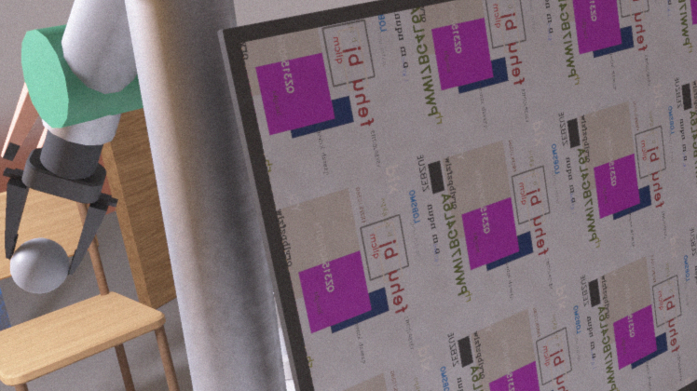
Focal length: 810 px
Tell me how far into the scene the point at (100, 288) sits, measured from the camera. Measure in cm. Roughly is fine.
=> 253
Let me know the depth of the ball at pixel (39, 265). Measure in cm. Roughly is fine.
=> 95
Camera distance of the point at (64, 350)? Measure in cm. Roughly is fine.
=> 211
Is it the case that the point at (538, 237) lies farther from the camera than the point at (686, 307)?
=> Nope
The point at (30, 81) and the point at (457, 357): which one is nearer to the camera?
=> point at (457, 357)
